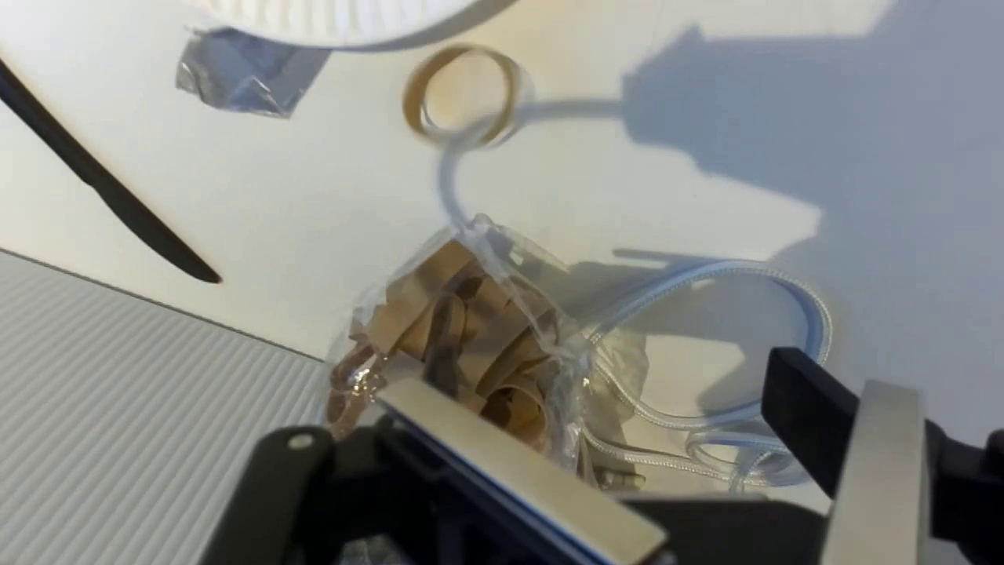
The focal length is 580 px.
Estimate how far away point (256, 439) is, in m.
0.293
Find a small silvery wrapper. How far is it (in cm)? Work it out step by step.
Location: (251, 75)
Opposite edges: (179, 59), (308, 87)
Size in the image = √((308 - 179)² + (87 - 59)²) = 132 px
True size ≈ 5.7 cm
Distance from the camera = focal length · true size / size in the image = 580 · 5.7 / 132 = 25.0 cm
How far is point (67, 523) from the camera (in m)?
0.240
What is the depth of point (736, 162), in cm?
23.1
